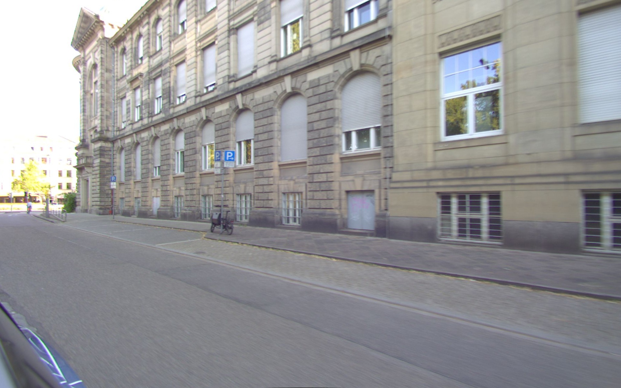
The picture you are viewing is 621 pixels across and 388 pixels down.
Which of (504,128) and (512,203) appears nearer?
(512,203)

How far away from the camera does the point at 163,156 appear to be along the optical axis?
2229 centimetres

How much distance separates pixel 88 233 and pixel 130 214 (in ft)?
32.8

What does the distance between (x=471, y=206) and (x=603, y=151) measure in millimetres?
2991

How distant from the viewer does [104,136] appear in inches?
1153

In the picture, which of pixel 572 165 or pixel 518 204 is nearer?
pixel 572 165

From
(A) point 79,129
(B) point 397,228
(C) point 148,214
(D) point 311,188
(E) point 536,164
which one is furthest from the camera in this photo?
(A) point 79,129

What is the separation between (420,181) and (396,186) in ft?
2.68

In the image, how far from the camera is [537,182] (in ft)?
26.1

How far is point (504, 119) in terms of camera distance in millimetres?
8814

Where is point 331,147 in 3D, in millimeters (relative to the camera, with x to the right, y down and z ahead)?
(992, -1695, 12444)

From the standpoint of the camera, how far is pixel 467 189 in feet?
29.3

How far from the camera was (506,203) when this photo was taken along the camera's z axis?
27.2 ft

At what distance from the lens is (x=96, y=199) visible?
29.1 meters

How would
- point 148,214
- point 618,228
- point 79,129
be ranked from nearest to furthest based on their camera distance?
point 618,228, point 148,214, point 79,129

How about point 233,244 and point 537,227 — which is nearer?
point 537,227

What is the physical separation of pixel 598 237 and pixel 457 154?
3.83 meters

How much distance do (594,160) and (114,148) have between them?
107 feet

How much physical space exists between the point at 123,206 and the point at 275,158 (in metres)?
19.1

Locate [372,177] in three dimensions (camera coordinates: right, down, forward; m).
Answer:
(2.37, -0.53, 11.45)

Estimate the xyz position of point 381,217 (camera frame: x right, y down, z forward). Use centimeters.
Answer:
(254, 79, 1088)

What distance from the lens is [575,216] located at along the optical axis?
740 centimetres

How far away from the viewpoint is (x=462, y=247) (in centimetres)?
884
